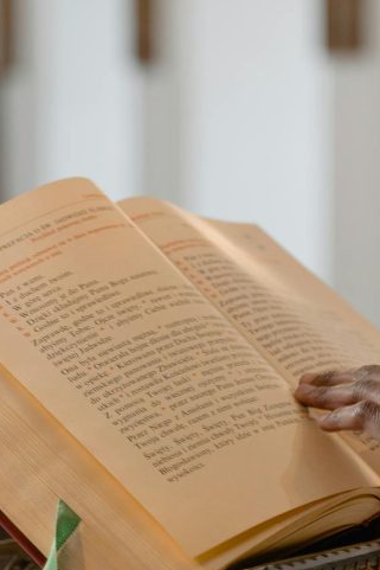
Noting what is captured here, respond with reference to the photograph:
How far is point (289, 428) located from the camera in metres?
1.36

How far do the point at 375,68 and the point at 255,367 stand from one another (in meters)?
6.31

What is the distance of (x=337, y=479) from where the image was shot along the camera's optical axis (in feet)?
4.40

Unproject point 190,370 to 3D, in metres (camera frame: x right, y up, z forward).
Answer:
(0.00, -0.06, 1.35)

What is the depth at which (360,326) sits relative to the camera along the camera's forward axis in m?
1.66

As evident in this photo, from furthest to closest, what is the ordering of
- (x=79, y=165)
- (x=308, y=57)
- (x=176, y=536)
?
1. (x=79, y=165)
2. (x=308, y=57)
3. (x=176, y=536)

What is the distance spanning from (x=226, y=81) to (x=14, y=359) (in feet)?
27.5

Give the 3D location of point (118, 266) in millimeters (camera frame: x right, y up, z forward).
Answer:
(-55, 15, 1414)

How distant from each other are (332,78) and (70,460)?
6725mm

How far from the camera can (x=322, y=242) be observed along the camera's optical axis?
979 cm

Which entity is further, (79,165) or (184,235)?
(79,165)

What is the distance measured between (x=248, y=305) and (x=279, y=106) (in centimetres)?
837

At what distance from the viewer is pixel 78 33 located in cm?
1223

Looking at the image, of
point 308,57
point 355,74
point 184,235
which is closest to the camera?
point 184,235

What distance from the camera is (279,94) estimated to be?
981 cm

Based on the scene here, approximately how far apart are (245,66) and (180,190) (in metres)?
0.75

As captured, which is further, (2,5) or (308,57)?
(2,5)

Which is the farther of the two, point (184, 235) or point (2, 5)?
point (2, 5)

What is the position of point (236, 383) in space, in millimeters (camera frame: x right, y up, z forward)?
(35, -75, 1374)

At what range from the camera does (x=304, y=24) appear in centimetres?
982

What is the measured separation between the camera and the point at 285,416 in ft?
4.51

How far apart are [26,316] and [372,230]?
646 cm

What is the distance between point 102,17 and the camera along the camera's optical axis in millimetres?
12386
